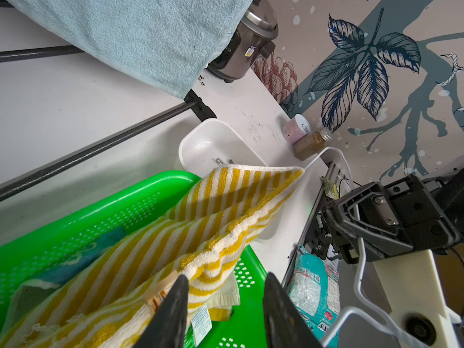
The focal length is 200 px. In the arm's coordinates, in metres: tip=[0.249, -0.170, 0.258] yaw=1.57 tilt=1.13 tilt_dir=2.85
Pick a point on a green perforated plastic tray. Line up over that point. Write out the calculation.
Green perforated plastic tray: at (45, 245)
Going straight down, the gripper lands at: (135, 298)
Error right in the picture ≈ -0.103 m
Error up in the picture ≈ 0.035 m
Picture right, in the arm's axes = (cos(yaw), sin(yaw)) = (cos(1.57), sin(1.57)) = (0.001, 1.000)
Picture up, in the arm's axes = (-sin(yaw), cos(yaw)) = (-1.000, 0.001)
Move = error right × picture right + error up × picture up = -0.103 × (0.001, 1.000) + 0.035 × (-1.000, 0.001) = (-0.035, -0.103) m
Target = tip + move = (0.249, -0.170) + (-0.035, -0.103) = (0.214, -0.273) m
Distance to move = √((-0.035)² + (-0.103)²) = 0.109 m
Lined up to begin with (within 0.02 m)? 0.109 ≥ 0.02, so no
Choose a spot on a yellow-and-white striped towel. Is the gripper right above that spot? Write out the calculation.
Yellow-and-white striped towel: at (173, 242)
Going straight down, the gripper lands at: (135, 298)
Error right in the picture ≈ 0.008 m
Error up in the picture ≈ 0.046 m
Picture right, in the arm's axes = (cos(yaw), sin(yaw)) = (cos(1.57), sin(1.57)) = (0.001, 1.000)
Picture up, in the arm's axes = (-sin(yaw), cos(yaw)) = (-1.000, 0.001)
Move = error right × picture right + error up × picture up = 0.008 × (0.001, 1.000) + 0.046 × (-1.000, 0.001) = (-0.046, 0.008) m
Target = tip + move = (0.249, -0.170) + (-0.046, 0.008) = (0.203, -0.162) m
Distance to move = √((-0.046)² + 0.008²) = 0.047 m
Lined up (within 0.02 m)? 0.047 ≥ 0.02, so no
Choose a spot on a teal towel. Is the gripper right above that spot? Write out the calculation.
Teal towel: at (158, 39)
Going straight down, the gripper lands at: (135, 298)
Error right in the picture ≈ -0.069 m (as if seen from straight overhead; perspective puts the point's pixel right of the landing spot)
Error up in the picture ≈ 0.325 m
Picture right, in the arm's axes = (cos(yaw), sin(yaw)) = (cos(1.57), sin(1.57)) = (0.001, 1.000)
Picture up, in the arm's axes = (-sin(yaw), cos(yaw)) = (-1.000, 0.001)
Move = error right × picture right + error up × picture up = -0.069 × (0.001, 1.000) + 0.325 × (-1.000, 0.001) = (-0.325, -0.069) m
Target = tip + move = (0.249, -0.170) + (-0.325, -0.069) = (-0.076, -0.239) m
Distance to move = √((-0.325)² + (-0.069)²) = 0.332 m
Lined up (within 0.02 m)? 0.332 ≥ 0.02, so no
